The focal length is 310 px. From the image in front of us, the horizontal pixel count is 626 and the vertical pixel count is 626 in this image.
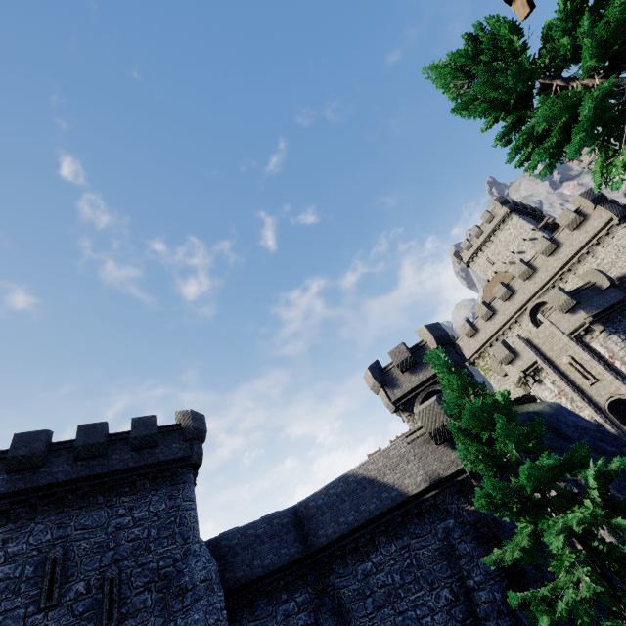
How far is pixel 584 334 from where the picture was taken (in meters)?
25.6

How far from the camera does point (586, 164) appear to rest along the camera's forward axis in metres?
78.8

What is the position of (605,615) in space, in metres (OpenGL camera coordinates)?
(6.92, -7.16, -7.40)

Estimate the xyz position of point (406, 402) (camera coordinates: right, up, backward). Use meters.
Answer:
(6.63, -6.35, -22.22)

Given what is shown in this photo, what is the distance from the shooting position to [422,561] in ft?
49.1

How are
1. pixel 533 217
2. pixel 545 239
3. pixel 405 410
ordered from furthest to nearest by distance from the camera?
pixel 533 217, pixel 545 239, pixel 405 410

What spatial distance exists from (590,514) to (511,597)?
124 inches

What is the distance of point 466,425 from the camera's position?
11.1 metres

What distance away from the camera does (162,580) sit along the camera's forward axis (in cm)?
1436

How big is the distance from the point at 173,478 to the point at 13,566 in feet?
21.6

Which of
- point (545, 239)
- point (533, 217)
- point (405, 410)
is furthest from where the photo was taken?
point (533, 217)

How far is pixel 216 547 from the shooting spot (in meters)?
17.4

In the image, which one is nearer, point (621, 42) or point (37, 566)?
point (621, 42)

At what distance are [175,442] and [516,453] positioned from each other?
17184 millimetres

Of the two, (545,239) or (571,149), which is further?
(545,239)

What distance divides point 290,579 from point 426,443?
10.6 metres

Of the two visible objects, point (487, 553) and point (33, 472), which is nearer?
point (487, 553)

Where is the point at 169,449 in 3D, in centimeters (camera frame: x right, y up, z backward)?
(-827, -787, -1806)

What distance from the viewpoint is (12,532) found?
543 inches

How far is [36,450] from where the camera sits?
1541 cm

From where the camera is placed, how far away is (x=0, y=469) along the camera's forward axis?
14.8 m

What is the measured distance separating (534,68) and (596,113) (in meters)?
2.71

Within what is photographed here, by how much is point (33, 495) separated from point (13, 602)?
12.6ft
